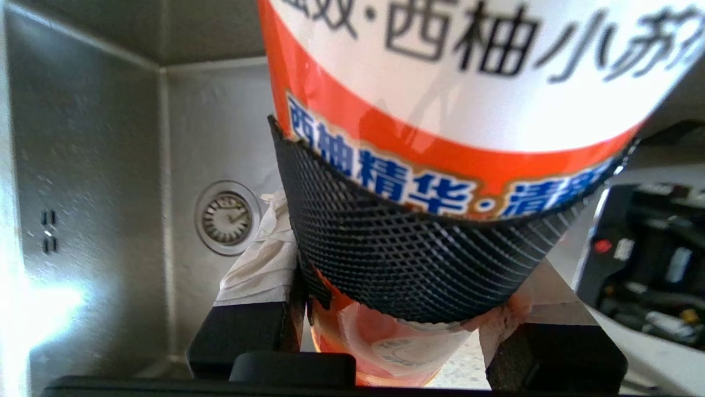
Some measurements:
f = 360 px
Identify whichever of the spot at [207, 103] and the spot at [24, 103] lies farther from the camera. Answer in a sentence.
Answer: Of the two, the spot at [207, 103] and the spot at [24, 103], the farther is the spot at [207, 103].
Depth ordering question: the spot at [664, 272] in front of the spot at [21, 380] relative to the camera? Reply YES or NO.
Answer: NO.
What's the camera depth reading for the spot at [249, 138]? Answer in a sentence.
Answer: From the viewpoint of this photo, the spot at [249, 138] is 54.2 cm away.
Need depth of the spot at [249, 306] from the camera. Answer in a sentence.
Answer: The range from the camera to the spot at [249, 306] is 8.6 cm.
What's the camera depth reading for the spot at [130, 87]? Answer in a sentence.
Answer: The distance from the camera to the spot at [130, 87] is 50.7 cm.
What distance separates the spot at [664, 272] from the spot at [21, 380]? Answer in a sentence.
Answer: A straight line from the spot at [664, 272] to the spot at [21, 380] would be 107.1 cm long.
